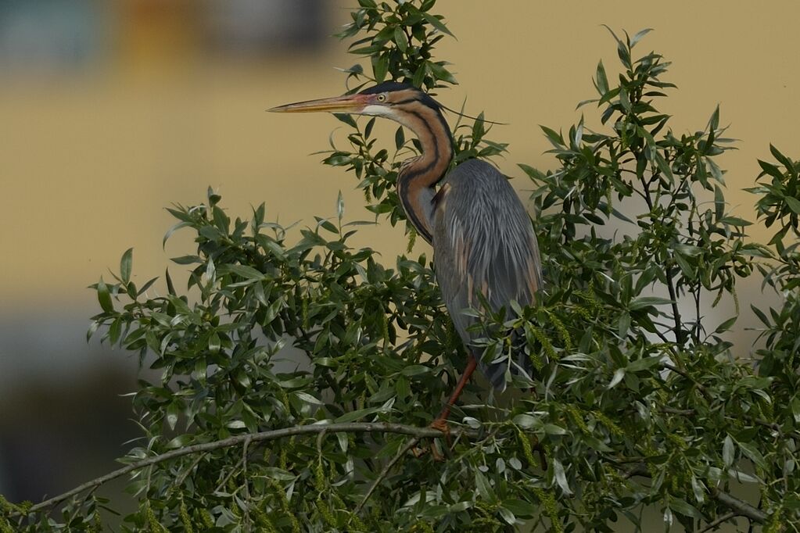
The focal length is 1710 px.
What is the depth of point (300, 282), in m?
2.430
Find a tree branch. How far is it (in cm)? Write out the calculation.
Position in the image: (250, 438)
Opposite edges: (10, 514), (475, 431)
Apparent size = √((475 - 10)² + (514 - 431)²) = 472 px
True size ≈ 58.0 cm
Distance from the camera = focal length · true size / apparent size = 1710 · 58.0 / 472 = 210.1 cm
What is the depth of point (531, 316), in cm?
202.6
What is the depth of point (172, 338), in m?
2.288
